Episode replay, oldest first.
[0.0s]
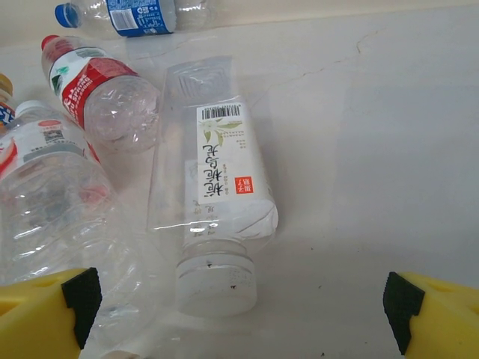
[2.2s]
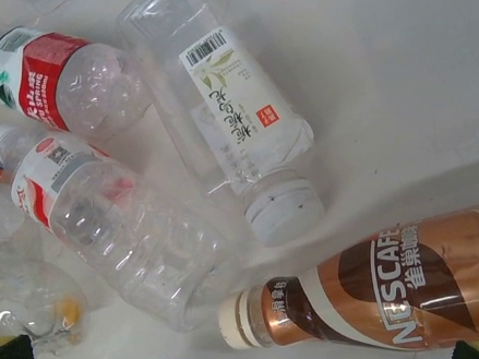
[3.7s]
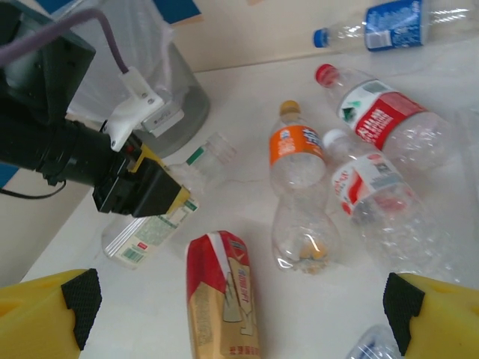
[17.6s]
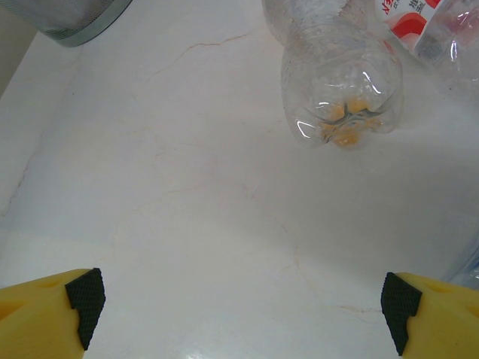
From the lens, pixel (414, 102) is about 20 cm away.
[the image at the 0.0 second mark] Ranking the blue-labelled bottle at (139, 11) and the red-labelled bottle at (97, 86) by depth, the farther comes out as the blue-labelled bottle.
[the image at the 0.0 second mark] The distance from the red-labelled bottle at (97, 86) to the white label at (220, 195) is 16 cm.
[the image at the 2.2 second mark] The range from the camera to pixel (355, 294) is 18 cm.
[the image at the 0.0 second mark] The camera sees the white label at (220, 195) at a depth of 15 cm.
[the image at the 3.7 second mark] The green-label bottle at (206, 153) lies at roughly 38 cm from the camera.
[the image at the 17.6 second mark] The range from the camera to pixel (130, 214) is 28 cm.
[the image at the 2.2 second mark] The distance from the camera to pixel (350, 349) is 22 cm.
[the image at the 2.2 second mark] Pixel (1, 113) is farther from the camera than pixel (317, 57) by 12 cm.
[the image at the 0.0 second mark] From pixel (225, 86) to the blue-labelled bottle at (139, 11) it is 24 cm.
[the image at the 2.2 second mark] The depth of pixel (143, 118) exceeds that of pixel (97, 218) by 8 cm.
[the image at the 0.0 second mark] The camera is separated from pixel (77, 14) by 42 cm.
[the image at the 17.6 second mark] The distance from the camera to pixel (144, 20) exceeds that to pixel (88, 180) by 6 cm.
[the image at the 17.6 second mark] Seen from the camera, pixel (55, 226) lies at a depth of 33 cm.
